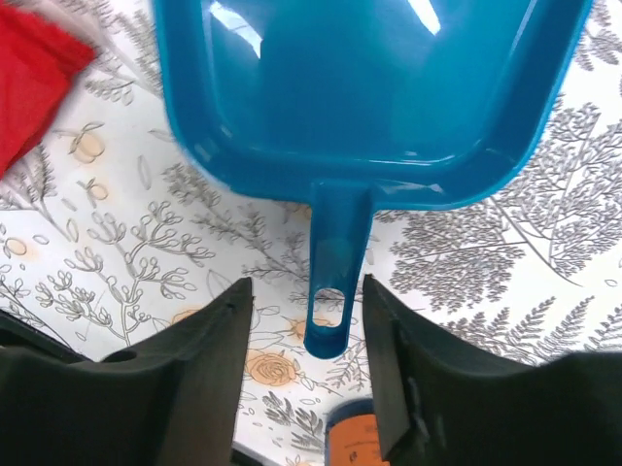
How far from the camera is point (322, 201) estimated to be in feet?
0.442

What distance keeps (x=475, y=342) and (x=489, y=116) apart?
0.117m

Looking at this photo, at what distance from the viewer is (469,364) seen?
6.8 centimetres

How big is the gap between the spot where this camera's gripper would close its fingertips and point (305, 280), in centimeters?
2.9

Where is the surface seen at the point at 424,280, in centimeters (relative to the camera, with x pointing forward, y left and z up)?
(17.6, -5.2, -2.0)

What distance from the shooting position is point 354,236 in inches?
5.59

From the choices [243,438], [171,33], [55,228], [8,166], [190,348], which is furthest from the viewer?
[243,438]

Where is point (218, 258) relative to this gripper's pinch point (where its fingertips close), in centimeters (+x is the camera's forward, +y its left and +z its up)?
(2.4, 4.1, 0.9)

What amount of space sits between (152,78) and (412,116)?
93 mm

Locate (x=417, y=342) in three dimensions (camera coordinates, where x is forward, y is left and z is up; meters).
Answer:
(0.084, -0.024, -0.023)

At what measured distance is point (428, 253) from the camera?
0.168 meters

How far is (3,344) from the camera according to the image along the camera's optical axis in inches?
8.01

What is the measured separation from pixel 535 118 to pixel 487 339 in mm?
119

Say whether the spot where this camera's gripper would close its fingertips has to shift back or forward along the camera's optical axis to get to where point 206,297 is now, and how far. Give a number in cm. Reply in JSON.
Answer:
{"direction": "forward", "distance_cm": 3.6}

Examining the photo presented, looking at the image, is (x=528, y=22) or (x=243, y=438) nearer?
(x=528, y=22)

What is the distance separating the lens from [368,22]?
0.121 metres

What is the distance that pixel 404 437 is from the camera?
82mm

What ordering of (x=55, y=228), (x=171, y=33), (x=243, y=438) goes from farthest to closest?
(x=243, y=438)
(x=55, y=228)
(x=171, y=33)

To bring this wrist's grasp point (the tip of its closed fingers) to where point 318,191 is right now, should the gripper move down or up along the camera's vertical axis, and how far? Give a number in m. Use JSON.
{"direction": "up", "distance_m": 0.035}

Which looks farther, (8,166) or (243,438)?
(243,438)

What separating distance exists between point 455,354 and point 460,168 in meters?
0.086

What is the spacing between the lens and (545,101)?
0.115 meters

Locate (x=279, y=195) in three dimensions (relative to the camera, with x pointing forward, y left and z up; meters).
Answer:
(0.130, 0.011, 0.014)

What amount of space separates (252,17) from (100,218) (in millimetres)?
104

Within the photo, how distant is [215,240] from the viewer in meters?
0.168

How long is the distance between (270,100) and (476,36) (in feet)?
0.233

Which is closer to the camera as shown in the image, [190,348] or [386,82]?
[190,348]
